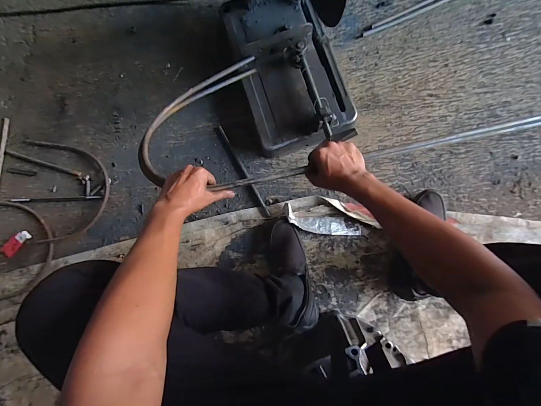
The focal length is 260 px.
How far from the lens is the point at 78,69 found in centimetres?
80.1

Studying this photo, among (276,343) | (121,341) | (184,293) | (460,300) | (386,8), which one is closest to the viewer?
(121,341)

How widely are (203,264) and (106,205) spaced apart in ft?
1.059

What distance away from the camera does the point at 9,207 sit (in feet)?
2.560

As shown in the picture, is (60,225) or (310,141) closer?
(310,141)

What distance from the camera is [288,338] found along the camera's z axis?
65.9 cm

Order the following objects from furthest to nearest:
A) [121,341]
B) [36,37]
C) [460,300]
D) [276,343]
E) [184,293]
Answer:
1. [36,37]
2. [276,343]
3. [184,293]
4. [460,300]
5. [121,341]

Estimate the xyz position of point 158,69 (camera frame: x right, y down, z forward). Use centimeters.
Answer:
(-33.1, -39.4, 78.5)

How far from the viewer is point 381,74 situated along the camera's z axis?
731 mm

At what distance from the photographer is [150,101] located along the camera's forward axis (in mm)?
777

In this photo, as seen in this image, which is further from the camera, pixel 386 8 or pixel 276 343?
pixel 386 8

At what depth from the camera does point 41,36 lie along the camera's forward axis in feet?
2.719

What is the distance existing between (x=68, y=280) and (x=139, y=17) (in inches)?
33.00

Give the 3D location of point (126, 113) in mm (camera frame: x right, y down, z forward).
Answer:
(-425, -264, 781)

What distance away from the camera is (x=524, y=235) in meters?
0.648

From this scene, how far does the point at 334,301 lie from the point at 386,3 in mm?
836

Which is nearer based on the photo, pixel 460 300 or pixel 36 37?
pixel 460 300

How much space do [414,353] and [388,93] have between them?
66.9 centimetres

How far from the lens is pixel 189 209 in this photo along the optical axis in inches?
16.85

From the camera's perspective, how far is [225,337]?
68.1cm

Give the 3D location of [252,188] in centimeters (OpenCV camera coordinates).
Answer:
(-4.8, -3.8, 71.8)

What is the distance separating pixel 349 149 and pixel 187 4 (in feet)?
2.359

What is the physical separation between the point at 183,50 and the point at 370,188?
0.707 metres
